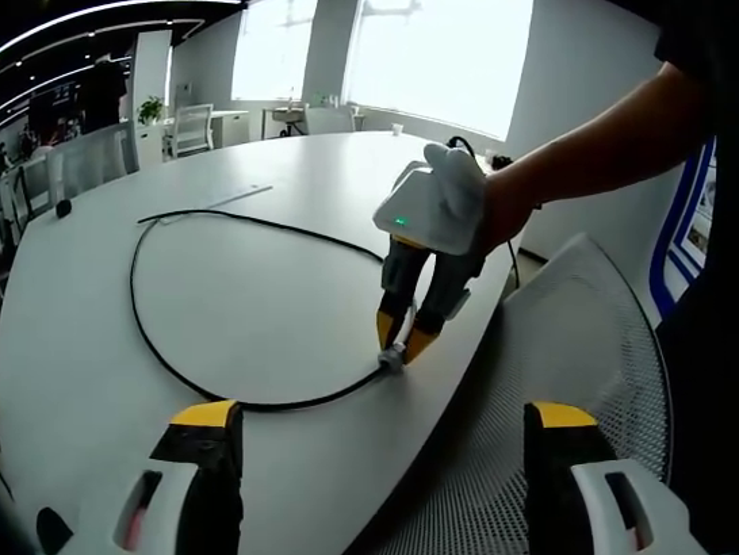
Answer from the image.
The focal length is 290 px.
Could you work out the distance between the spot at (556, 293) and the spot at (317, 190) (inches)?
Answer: 22.9
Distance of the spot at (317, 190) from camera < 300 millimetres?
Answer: no
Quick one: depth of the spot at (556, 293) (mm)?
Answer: 293
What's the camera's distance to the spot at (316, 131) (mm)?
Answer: 1542
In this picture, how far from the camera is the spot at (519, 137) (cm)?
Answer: 190.8
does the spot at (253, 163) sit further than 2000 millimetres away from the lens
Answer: no
